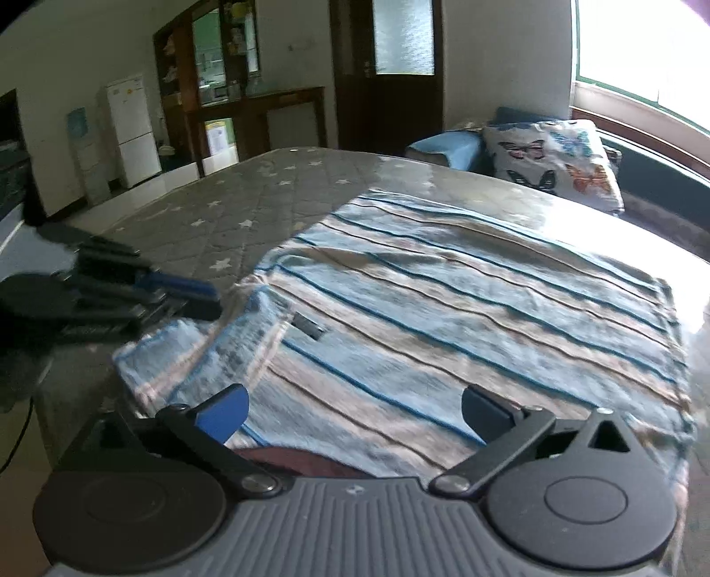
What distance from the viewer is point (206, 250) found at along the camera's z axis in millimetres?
370

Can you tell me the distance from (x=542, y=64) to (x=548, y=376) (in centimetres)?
195.9

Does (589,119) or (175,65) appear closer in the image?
(589,119)

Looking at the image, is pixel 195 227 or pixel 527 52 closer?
pixel 195 227

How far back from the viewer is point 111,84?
2290 mm

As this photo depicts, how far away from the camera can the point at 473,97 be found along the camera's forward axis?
5.231ft

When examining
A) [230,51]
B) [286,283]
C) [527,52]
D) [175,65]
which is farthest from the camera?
[175,65]

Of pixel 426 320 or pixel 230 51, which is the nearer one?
pixel 426 320

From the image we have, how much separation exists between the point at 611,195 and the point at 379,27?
2060 millimetres

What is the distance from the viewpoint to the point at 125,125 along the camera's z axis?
2.65 metres

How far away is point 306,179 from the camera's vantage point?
0.54m

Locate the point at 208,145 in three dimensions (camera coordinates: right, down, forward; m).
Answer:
(-1.939, -2.164, 3.741)

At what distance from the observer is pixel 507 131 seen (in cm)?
130.5

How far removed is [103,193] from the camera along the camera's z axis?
3.03m

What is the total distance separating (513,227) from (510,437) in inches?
13.72

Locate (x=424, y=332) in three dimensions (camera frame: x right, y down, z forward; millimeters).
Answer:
(52, 19, 244)

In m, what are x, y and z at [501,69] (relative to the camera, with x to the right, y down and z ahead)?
(0.848, -1.360, 1.392)

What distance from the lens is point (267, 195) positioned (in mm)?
495

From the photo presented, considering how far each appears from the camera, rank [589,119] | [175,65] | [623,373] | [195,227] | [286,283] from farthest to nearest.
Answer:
[175,65] → [589,119] → [195,227] → [286,283] → [623,373]

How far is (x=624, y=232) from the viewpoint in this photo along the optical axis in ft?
1.23

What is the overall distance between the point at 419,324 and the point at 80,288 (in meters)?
0.23

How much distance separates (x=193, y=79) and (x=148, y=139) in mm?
1006

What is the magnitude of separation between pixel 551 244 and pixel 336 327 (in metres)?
0.26
